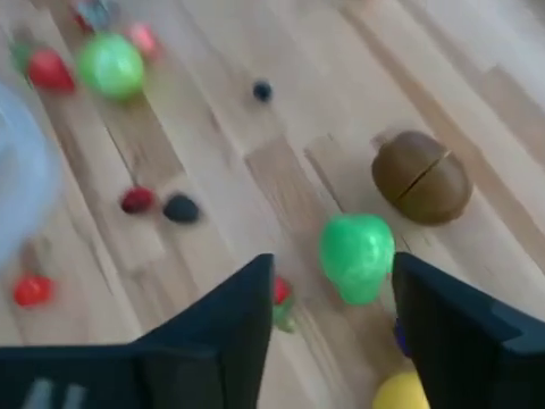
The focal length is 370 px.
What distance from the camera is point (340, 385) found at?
0.247m

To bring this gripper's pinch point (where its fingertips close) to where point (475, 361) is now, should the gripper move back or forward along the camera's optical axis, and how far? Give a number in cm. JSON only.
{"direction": "back", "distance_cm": 4.6}

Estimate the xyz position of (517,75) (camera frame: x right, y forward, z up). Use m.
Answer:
(0.183, 0.259, 0.096)

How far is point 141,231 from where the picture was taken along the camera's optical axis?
304 mm

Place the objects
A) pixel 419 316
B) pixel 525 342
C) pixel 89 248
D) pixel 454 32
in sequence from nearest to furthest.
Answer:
pixel 525 342 < pixel 419 316 < pixel 454 32 < pixel 89 248

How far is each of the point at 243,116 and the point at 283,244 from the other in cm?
11.0

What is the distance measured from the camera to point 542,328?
0.192 ft

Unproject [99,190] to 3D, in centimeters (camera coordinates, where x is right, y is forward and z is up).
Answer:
(-14.4, 32.1, 1.2)

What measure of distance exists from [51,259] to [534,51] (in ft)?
1.362

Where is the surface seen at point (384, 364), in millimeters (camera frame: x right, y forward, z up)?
(76, 243, -108)

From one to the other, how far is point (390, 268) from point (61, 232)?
0.875 feet

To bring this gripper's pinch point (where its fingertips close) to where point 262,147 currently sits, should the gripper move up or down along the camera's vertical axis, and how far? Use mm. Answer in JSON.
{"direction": "up", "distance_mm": 64}

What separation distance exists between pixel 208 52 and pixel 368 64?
0.138 metres

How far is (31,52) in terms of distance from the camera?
368 millimetres

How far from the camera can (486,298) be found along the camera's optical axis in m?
0.072

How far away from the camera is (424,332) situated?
0.268ft

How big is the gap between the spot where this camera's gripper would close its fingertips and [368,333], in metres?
0.165

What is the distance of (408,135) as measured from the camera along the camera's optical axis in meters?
0.231

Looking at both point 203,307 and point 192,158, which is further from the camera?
point 192,158

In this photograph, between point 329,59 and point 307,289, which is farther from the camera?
point 329,59

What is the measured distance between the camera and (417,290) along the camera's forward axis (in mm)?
84

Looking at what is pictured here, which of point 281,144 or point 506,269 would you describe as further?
point 281,144

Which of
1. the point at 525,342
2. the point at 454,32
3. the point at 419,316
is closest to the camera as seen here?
the point at 525,342

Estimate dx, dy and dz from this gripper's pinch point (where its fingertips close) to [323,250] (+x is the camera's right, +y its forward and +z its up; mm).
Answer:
(14, 130, -11)

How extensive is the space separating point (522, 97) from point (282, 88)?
182 mm

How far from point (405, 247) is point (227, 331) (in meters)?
0.217

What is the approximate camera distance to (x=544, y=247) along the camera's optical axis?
0.233 metres
